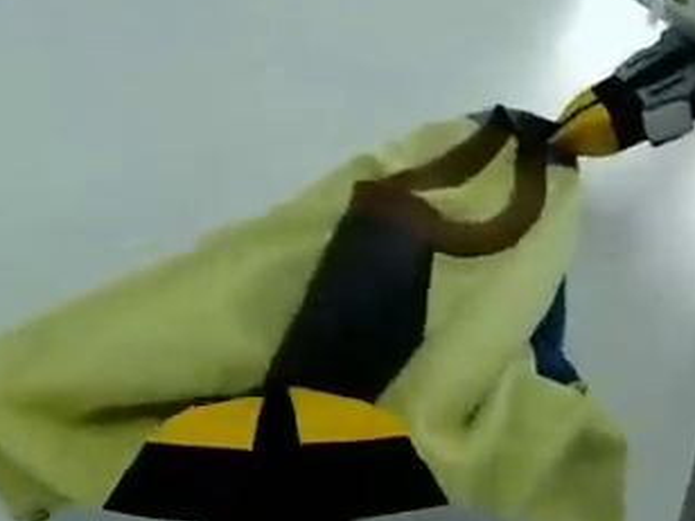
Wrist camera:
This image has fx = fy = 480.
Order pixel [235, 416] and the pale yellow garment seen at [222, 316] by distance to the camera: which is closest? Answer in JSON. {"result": "pixel [235, 416]"}
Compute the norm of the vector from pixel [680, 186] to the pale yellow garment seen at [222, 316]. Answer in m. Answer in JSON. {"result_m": 0.476}
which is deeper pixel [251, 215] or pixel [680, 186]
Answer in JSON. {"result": "pixel [680, 186]"}
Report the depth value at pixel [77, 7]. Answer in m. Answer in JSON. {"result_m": 0.277}
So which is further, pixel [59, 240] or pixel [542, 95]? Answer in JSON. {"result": "pixel [542, 95]"}
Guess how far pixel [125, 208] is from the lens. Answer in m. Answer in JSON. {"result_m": 0.194}
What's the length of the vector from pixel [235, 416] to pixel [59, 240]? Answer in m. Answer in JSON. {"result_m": 0.126}
